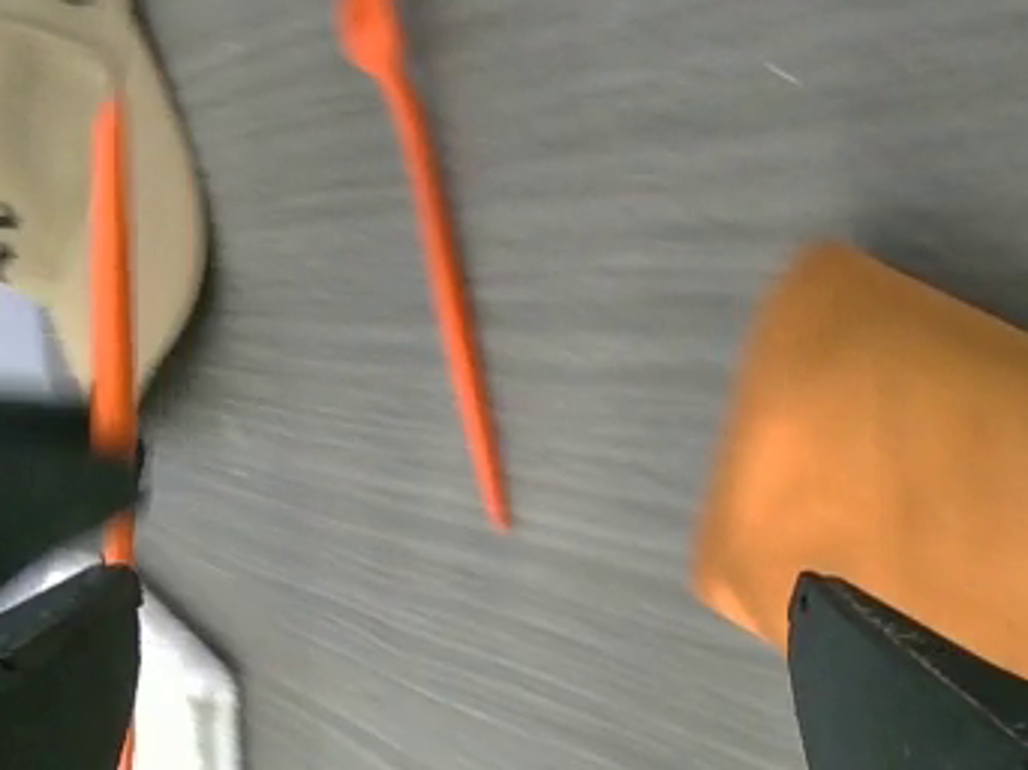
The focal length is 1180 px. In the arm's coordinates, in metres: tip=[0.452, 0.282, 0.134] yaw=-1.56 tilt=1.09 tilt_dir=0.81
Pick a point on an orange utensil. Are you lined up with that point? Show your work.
Orange utensil: pixel (371, 34)
Spot straight below the gripper: (904, 501)
Offset right in the image ≈ -0.175 m
Offset up in the image ≈ 0.096 m
Image right, in the arm's axes = (cos(yaw), sin(yaw)) = (cos(-1.56), sin(-1.56)) = (0.011, -1.000)
Image up, in the arm's axes = (-sin(yaw), cos(yaw)) = (1.000, 0.011)
Move = offset right × image right + offset up × image up = -0.175 × (0.011, -1.000) + 0.096 × (1.000, 0.011) = (0.094, 0.176) m
New position = tip + move = (0.452, 0.282) + (0.094, 0.176) = (0.546, 0.458) m
Distance to move = √(0.094² + 0.176²) = 0.200 m
Lined up (within 0.02 m)? 0.200 ≥ 0.02, so no
